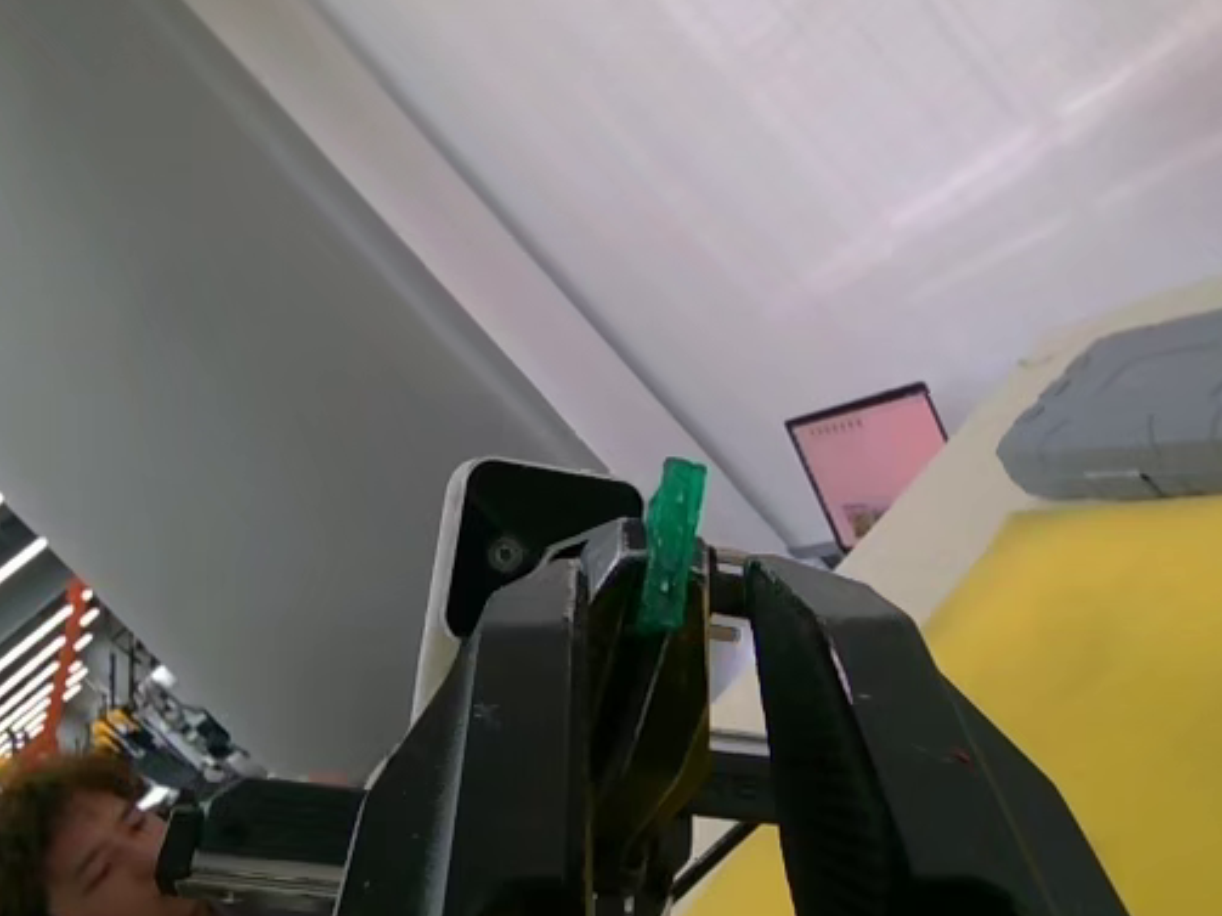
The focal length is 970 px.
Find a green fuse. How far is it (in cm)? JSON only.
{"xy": [681, 496], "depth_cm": 9.7}
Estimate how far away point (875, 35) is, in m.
0.846
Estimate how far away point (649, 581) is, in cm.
9.5
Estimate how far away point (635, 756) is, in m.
0.103
